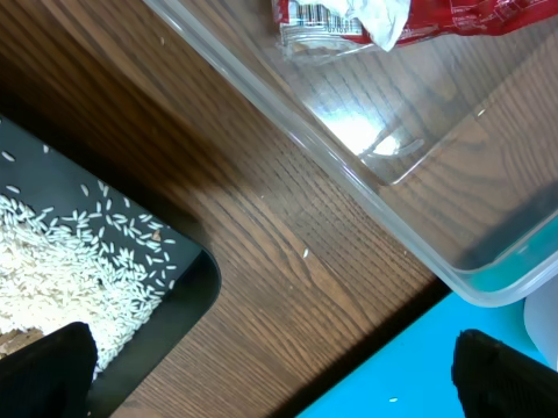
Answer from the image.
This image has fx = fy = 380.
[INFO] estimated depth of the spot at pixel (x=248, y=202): 21.4 centimetres
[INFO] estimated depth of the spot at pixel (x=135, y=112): 18.8 centimetres
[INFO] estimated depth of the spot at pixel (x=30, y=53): 17.2 centimetres
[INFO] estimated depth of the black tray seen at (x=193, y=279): 21.4 centimetres
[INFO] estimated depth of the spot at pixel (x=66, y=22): 16.9 centimetres
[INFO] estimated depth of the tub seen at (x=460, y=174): 22.7 centimetres
